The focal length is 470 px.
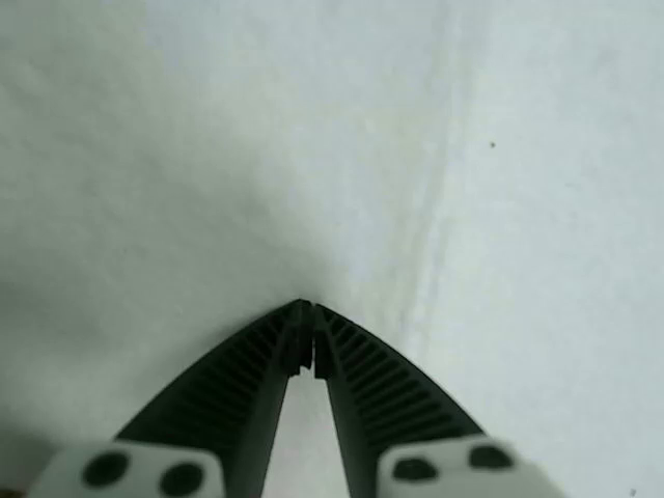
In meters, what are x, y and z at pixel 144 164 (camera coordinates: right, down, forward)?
(-0.044, -0.019, 0.104)

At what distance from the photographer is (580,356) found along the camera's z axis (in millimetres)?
129

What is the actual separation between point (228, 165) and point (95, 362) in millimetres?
59

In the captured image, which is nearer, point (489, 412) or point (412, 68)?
point (412, 68)

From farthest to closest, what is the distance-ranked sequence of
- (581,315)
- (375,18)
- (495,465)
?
(581,315) → (375,18) → (495,465)

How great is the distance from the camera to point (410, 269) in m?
0.118

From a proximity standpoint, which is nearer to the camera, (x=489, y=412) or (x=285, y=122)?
(x=285, y=122)

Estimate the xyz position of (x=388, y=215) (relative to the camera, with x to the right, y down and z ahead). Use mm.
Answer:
(11, -8, 113)

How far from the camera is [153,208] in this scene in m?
0.107

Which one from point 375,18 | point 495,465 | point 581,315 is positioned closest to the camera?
point 495,465

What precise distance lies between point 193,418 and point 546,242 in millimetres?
92

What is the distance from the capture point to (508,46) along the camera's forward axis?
10.4 centimetres

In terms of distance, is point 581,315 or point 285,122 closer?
point 285,122

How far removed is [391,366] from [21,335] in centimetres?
8.8

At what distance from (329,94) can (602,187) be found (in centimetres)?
7.1

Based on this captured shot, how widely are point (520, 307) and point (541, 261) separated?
0.52 inches

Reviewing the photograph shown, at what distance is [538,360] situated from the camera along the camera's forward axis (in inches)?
5.04

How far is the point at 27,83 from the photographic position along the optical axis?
0.096 meters

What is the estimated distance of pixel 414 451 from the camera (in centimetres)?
7.8

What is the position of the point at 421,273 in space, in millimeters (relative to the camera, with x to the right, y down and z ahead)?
(20, 6, 118)

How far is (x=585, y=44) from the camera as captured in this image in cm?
10.5

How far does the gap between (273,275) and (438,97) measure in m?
0.057

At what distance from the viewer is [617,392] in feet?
0.437
